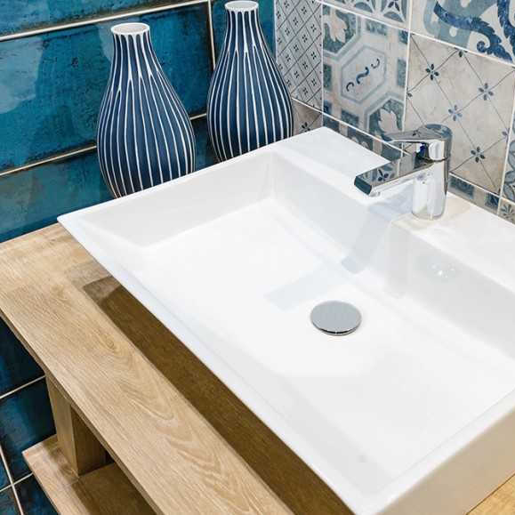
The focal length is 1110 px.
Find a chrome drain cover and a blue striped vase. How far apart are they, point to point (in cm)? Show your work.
Chrome drain cover: at (335, 317), depth ≈ 141.5 cm
Blue striped vase: at (140, 119), depth ≈ 151.9 cm
Gap across the image ≈ 37.9 cm
Depth gap = 151.9 - 141.5 = 10.4 cm
Distance = √(gap across the image² + depth gap²) = √(37.9² + 10.4²) = 39.3 cm
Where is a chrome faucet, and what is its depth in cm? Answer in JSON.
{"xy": [415, 170], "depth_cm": 139.3}
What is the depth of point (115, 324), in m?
1.407
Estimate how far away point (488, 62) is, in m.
1.424
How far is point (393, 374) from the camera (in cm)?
134.4
